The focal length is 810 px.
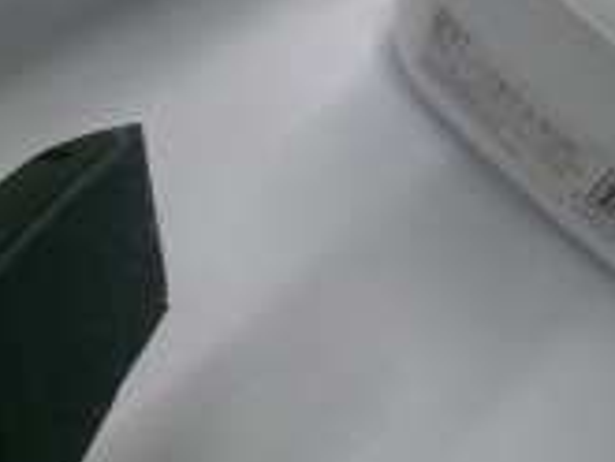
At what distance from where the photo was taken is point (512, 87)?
13.7 cm

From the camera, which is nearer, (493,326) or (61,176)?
(61,176)

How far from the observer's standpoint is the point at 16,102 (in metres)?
0.158

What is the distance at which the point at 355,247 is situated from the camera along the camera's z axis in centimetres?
15.2

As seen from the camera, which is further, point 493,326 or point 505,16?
point 493,326

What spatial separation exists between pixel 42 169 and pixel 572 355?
100 millimetres

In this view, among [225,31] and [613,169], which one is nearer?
[613,169]

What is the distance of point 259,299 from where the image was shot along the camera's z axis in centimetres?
14.6

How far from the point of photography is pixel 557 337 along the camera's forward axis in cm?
14.8

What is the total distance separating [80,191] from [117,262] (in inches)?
0.45

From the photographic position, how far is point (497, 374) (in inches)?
5.66

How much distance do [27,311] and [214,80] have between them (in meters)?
0.095

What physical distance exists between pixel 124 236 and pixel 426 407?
6.7cm

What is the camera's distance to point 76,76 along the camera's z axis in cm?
16.1

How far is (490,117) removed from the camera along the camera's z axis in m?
0.147

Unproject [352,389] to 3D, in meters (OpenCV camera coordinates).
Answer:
(0.008, 0.027, 0.140)

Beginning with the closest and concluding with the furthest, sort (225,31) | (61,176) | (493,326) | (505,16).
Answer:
(61,176), (505,16), (493,326), (225,31)

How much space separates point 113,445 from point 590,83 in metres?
0.094

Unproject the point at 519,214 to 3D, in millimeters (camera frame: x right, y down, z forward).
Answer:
(43, -3, 159)

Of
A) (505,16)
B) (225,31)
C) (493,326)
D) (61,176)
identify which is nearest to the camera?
(61,176)

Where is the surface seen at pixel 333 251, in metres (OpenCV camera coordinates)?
(0.005, 0.004, 0.151)

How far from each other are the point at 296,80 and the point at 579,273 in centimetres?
6.9

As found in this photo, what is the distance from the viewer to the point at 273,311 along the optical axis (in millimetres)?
145
